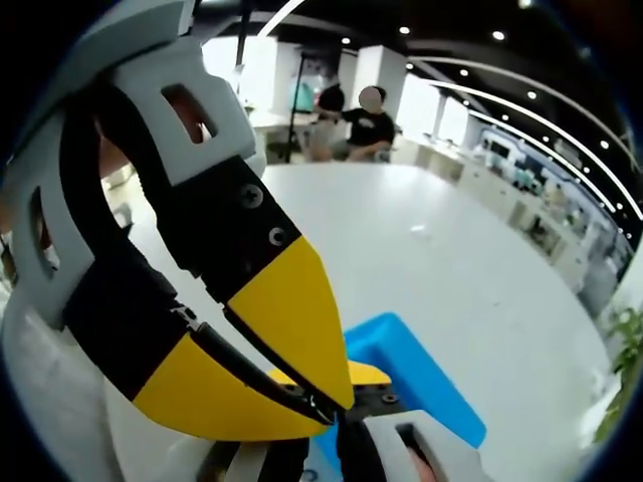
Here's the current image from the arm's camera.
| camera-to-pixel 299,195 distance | 48.9 cm. |
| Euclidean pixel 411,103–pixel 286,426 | 473.0 cm. |
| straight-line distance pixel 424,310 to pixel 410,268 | 8.8 cm. |
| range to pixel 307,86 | 122.3 cm. |
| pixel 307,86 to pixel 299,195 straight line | 133.9 cm. |
